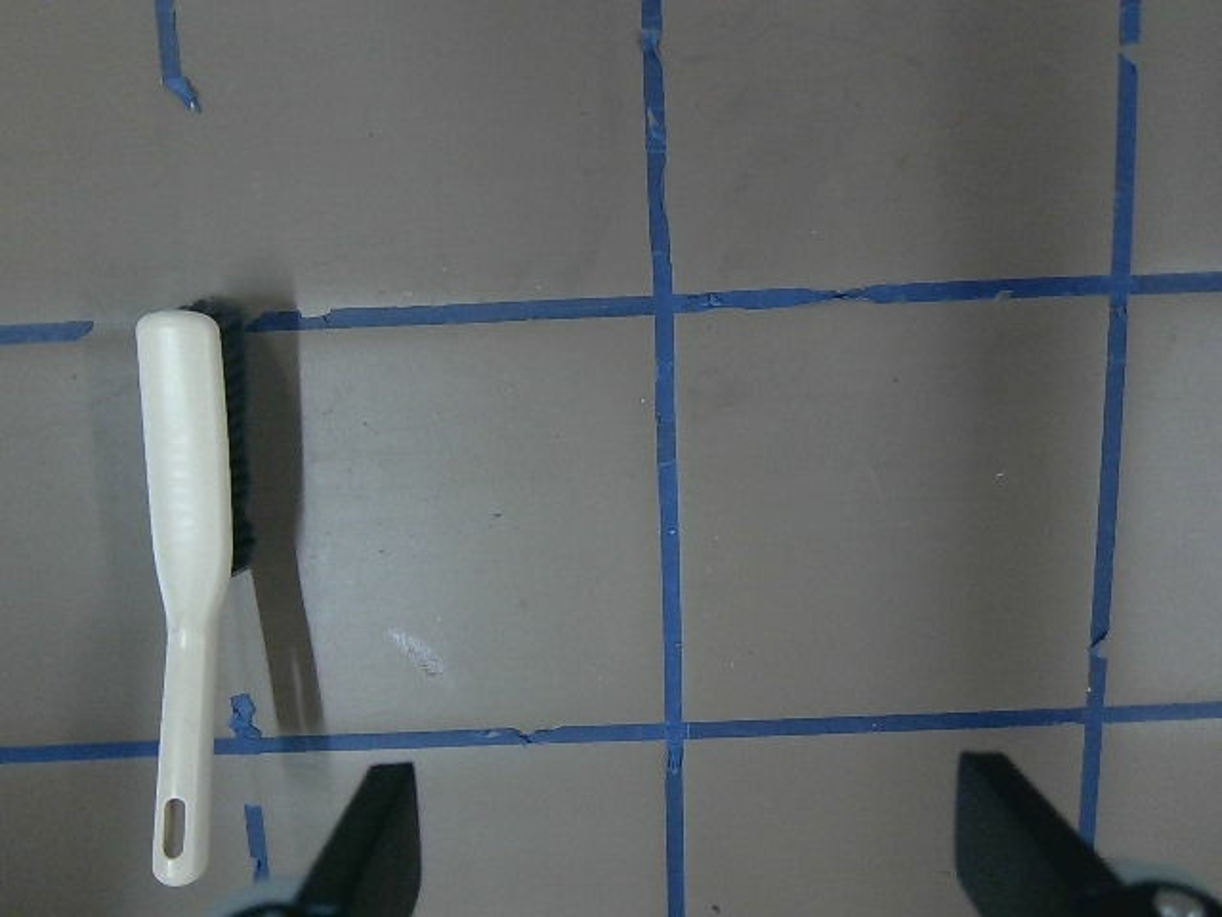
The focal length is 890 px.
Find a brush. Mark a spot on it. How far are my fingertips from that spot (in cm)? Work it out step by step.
Where the fingertips would meet: pixel (680, 778), depth ≈ 16.0 cm
Brush: pixel (188, 348), depth ≈ 41.9 cm
Forward = object depth − fingertip depth = 41.9 − 16.0 = 25.9 cm
Right of the fingertips ≈ -21.3 cm
Down from the fingertips ≈ -11.0 cm
Straight-line distance = √(forward² + right² + down²) = √(25.9² + (-21.3)² + (-11.0)²) = 35.3 cm
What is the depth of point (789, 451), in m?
0.476
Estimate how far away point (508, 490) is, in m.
0.482
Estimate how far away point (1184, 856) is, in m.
0.516
